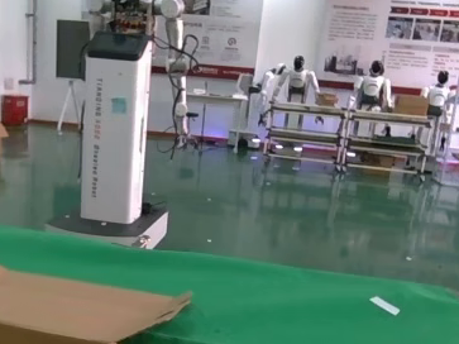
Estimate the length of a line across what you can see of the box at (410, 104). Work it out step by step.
Physical span ≈ 35.2 cm
Edge pixels: (396, 103), (427, 107)
Span in pixels = √((427 − 396)² + (107 − 103)²) = 31 px
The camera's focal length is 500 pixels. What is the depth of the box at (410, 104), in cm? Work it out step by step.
Distance = focal length × physical span / span in pixels = 500 × 35.2 / 31 = 567.7 cm
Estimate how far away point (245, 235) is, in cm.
348.3
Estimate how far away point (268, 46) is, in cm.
630.0
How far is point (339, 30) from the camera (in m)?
6.142
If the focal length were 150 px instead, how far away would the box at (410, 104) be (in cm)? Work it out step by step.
Distance = focal length × physical span / span in pixels = 150 × 35.2 / 31 = 170.3 cm
